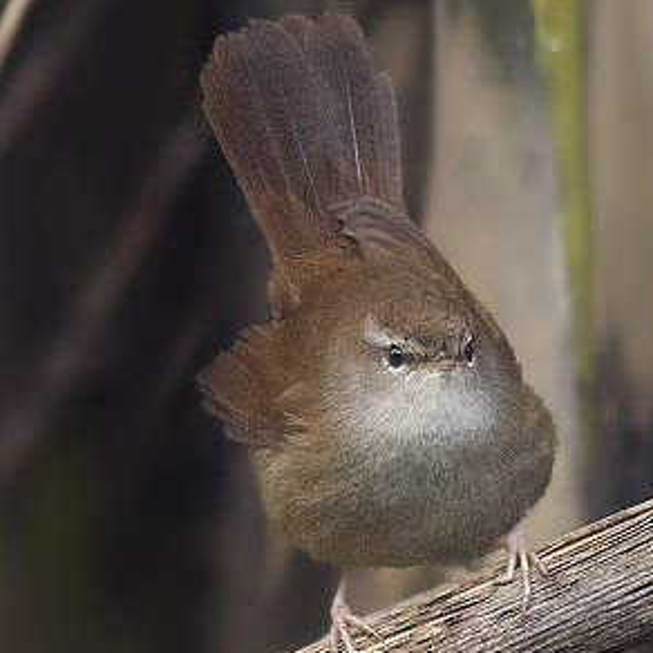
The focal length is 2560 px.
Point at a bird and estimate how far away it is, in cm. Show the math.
Position in the image: (363, 329)
Edge pixels: (269, 21), (430, 562)
Span in the image = √((430 − 269)² + (562 − 21)²) = 564 px
Real span ≈ 10.5 cm
Depth = focal length × real span / span in the image = 2560 × 10.5 / 564 = 47.7 cm
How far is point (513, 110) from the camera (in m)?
0.455
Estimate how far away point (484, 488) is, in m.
0.467
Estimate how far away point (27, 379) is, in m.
0.588
